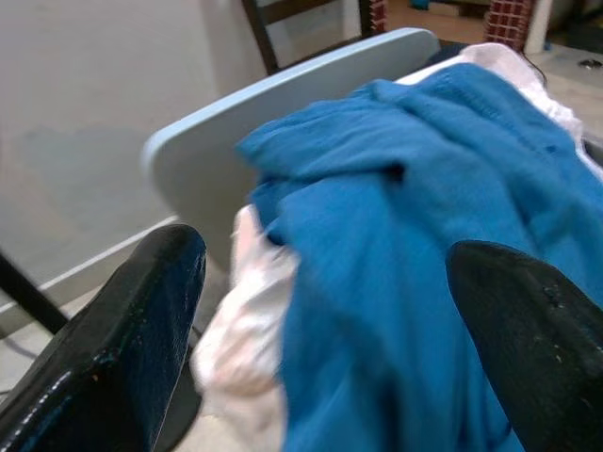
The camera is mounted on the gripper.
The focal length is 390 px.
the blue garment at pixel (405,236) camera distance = 17 cm.
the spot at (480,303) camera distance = 9 cm.
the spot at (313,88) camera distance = 40 cm.
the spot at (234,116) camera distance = 37 cm.
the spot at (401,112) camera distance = 22 cm.
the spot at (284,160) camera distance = 23 cm.
